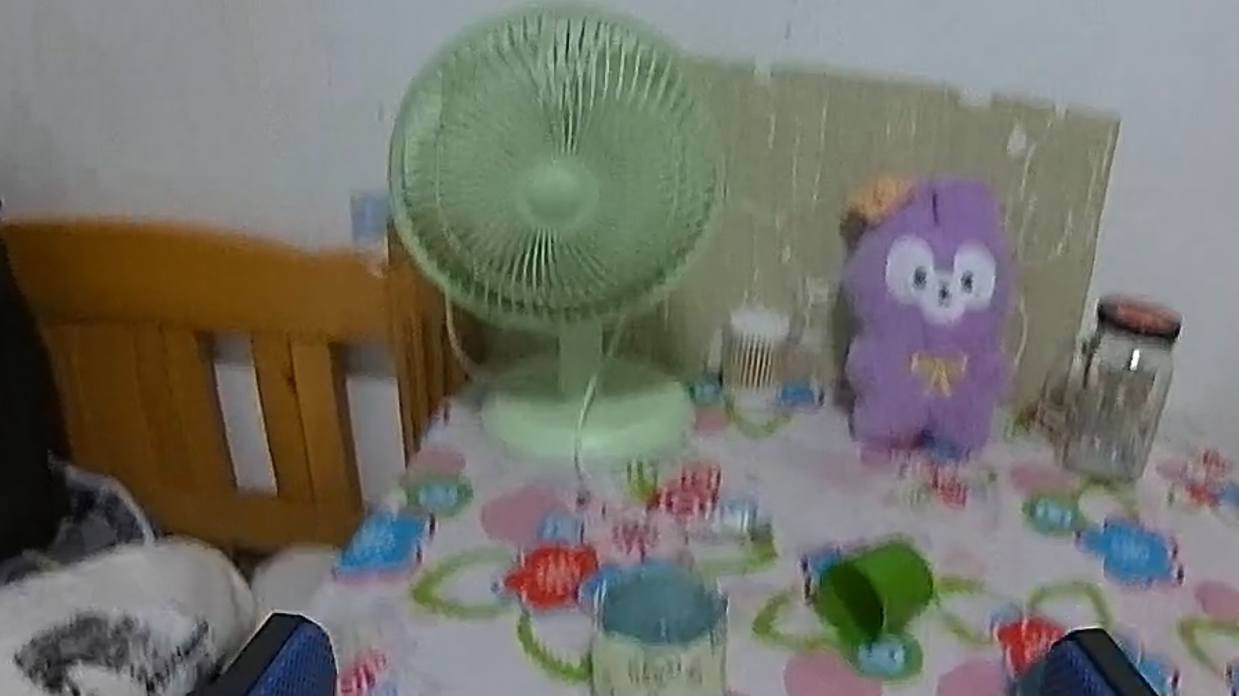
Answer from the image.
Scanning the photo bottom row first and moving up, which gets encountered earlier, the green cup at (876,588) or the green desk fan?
the green cup
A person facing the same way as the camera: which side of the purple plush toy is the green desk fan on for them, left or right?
left
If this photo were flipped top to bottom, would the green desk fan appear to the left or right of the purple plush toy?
left
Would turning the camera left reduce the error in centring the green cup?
no
